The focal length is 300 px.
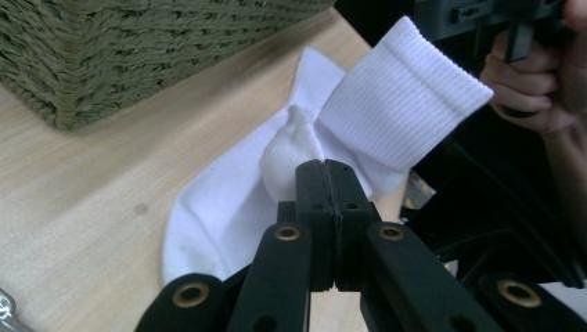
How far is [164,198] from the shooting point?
154 millimetres

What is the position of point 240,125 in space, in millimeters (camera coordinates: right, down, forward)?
(-37, -29, 209)

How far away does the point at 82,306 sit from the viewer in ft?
0.38

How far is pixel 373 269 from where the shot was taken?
0.217 ft

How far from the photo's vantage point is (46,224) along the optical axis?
0.12 m

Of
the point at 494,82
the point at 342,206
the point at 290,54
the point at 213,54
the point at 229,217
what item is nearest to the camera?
the point at 342,206

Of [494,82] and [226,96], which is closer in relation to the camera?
[226,96]

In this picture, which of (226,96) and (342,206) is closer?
(342,206)

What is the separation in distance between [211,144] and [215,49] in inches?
2.65

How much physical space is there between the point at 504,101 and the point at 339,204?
0.23 m

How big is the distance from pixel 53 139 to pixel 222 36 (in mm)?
114

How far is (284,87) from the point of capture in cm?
26.0

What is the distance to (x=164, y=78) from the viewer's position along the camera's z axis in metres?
0.17

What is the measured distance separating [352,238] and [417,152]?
3.84 inches

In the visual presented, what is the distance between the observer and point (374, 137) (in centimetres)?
16.3

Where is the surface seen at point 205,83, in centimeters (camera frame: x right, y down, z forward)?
(-6.1, -5.7, 20.8)

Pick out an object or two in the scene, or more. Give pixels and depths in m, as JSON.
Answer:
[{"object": "ribbed cuff", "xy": [404, 104], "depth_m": 0.147}]

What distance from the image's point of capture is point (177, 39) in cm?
15.6
